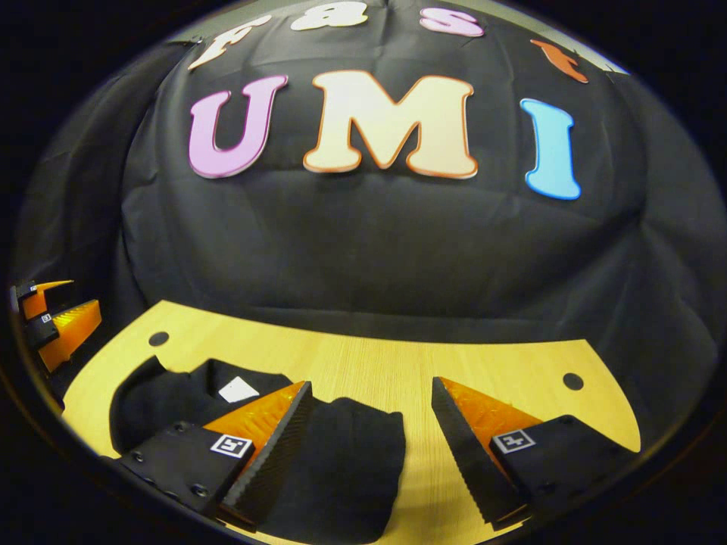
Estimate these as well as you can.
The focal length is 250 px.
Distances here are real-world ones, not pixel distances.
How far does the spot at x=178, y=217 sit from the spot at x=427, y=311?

70.5 centimeters

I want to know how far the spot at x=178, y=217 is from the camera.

52.5 centimeters

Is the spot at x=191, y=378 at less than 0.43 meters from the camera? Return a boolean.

true

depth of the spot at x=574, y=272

47.6 centimeters

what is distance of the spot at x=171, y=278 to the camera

59.2 centimeters

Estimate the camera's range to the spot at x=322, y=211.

49.3 centimeters

